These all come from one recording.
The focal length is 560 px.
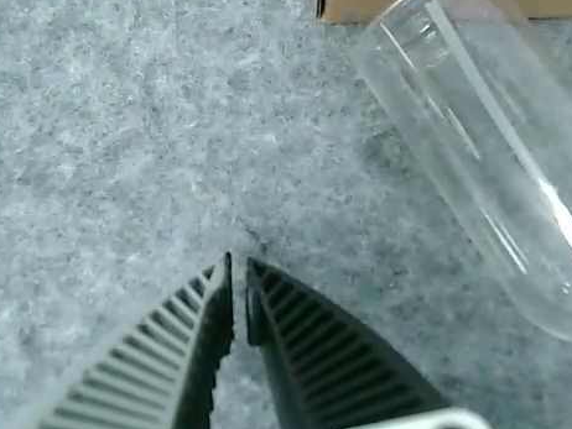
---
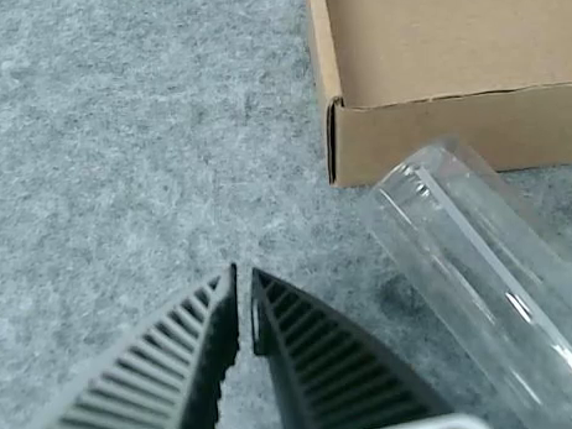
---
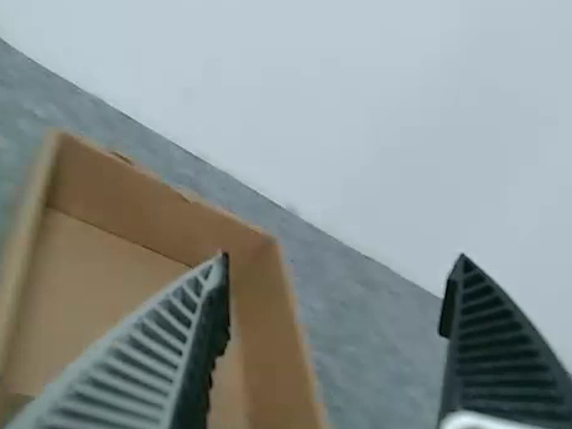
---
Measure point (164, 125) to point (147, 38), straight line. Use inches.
3.6
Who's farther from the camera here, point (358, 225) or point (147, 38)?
point (358, 225)
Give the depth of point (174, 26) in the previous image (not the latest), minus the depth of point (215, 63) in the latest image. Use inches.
-11.3
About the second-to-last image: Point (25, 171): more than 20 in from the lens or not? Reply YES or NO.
NO
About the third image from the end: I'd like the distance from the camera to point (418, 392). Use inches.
3.5
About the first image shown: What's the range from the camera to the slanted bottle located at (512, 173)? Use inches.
5.8
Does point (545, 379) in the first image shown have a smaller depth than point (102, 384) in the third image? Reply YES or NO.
NO
